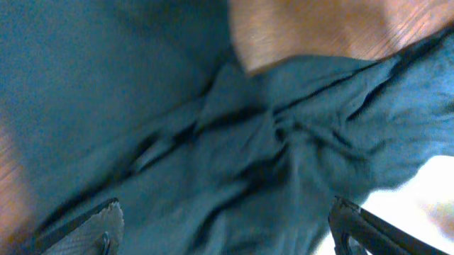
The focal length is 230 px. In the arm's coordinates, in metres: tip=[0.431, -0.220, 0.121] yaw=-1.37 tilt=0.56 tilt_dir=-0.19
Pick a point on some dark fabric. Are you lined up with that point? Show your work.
Dark fabric: pixel (224, 152)
Where the gripper would land: (195, 171)
Error right in the image: about 0.029 m
Error up in the image: about 0.018 m
Image right, in the arm's axes = (cos(yaw), sin(yaw)) = (cos(-1.37), sin(-1.37)) = (0.199, -0.980)
Image up, in the arm's axes = (-sin(yaw), cos(yaw)) = (0.980, 0.199)
Move = error right * image right + error up * image up = 0.029 * (0.199, -0.980) + 0.018 * (0.980, 0.199) = (0.023, -0.025) m
Target = tip + move = (0.431, -0.220) + (0.023, -0.025) = (0.454, -0.245) m
Length of the move = sqrt(0.023^2 + (-0.025)^2) = 0.034 m
Lined up (within 0.02 m)? 0.034 >= 0.02, so no
